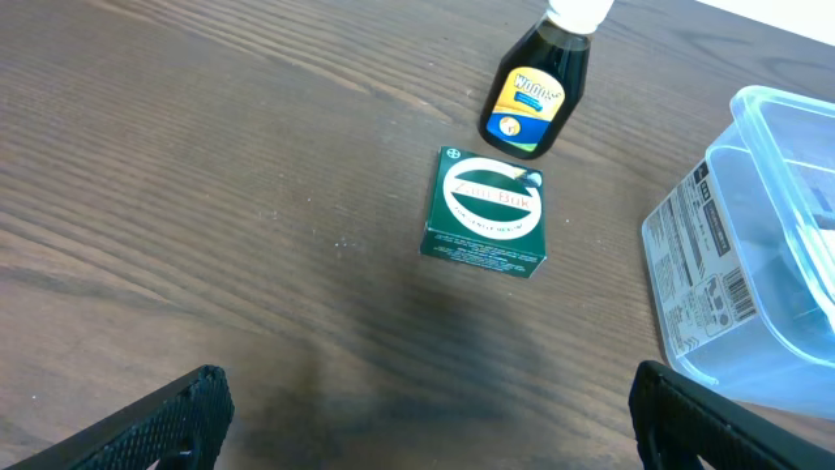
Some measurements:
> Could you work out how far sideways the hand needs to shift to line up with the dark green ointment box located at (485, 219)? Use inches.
Right by 1.4 in
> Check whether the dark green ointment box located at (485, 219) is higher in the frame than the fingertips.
Yes
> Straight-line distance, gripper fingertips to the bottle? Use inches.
8.2 in
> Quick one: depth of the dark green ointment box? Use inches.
8.8 in
